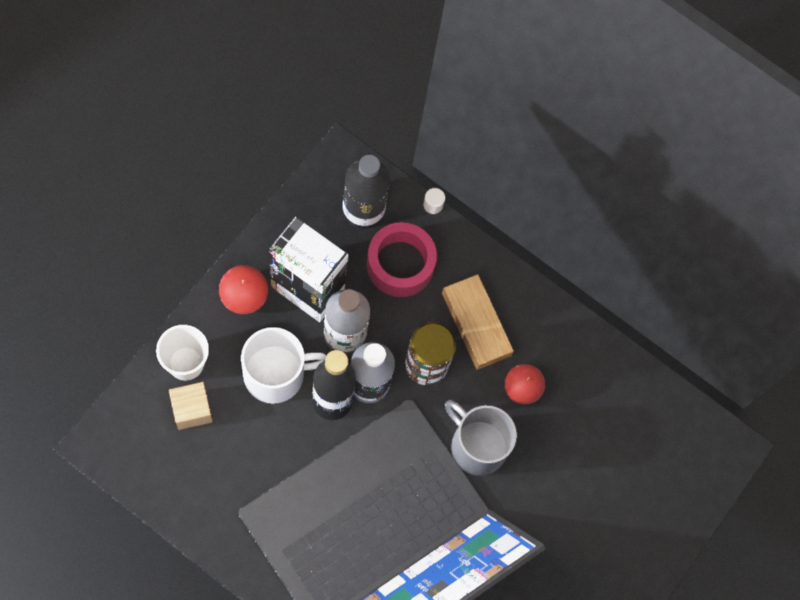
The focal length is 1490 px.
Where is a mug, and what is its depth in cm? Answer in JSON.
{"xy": [275, 365], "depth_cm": 224.1}
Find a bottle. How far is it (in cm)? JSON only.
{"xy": [365, 192], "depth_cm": 219.0}
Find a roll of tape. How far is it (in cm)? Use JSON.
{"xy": [411, 238], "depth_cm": 229.3}
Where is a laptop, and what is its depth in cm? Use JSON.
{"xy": [385, 521], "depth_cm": 217.3}
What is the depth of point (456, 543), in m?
2.144
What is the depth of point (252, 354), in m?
2.235
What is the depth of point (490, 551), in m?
2.069
